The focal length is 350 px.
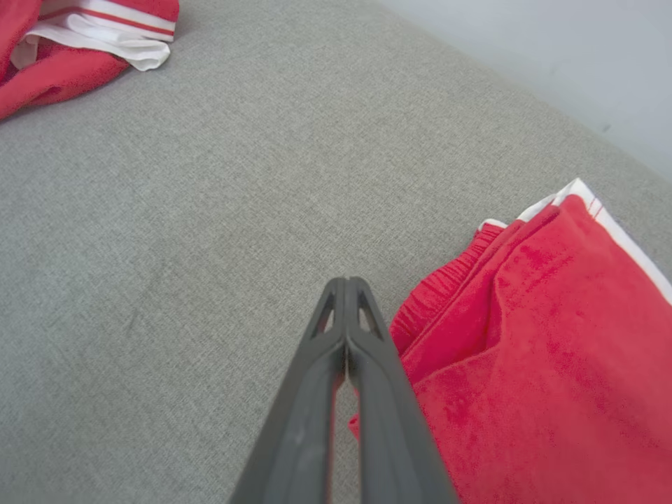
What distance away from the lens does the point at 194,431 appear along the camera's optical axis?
157mm

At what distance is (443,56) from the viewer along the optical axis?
0.269m

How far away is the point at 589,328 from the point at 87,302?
9.07 inches

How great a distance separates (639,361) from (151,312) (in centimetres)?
21.4

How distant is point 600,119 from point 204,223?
1.388 feet

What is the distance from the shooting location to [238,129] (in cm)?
22.0

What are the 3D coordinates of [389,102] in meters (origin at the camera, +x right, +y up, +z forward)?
(0.037, 0.103, 0.234)

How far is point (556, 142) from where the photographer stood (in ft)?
0.762

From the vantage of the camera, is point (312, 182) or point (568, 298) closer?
point (568, 298)

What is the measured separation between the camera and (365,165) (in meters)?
0.209

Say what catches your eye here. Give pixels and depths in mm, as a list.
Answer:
- folded garment (561,349): 121 mm

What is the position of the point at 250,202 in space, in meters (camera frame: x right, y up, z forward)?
(-0.048, 0.028, 0.198)

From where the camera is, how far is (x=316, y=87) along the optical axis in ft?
0.778

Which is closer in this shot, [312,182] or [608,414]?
[608,414]

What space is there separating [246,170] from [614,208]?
0.760 ft

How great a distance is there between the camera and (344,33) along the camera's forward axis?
270mm

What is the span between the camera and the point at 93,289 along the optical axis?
184 mm

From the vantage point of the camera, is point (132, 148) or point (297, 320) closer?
point (297, 320)
